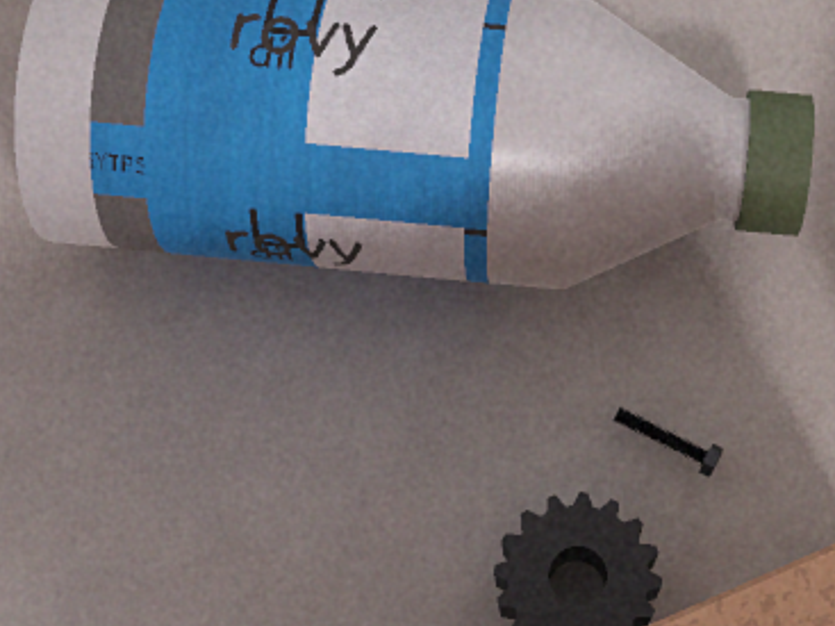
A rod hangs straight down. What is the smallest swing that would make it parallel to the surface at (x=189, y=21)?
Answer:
~78 degrees.
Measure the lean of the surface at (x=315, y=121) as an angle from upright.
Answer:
~66 degrees.
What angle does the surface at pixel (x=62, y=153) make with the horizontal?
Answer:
~44 degrees.
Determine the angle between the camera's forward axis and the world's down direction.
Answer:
~18 degrees.
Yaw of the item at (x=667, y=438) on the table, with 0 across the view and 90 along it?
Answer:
~28 degrees.
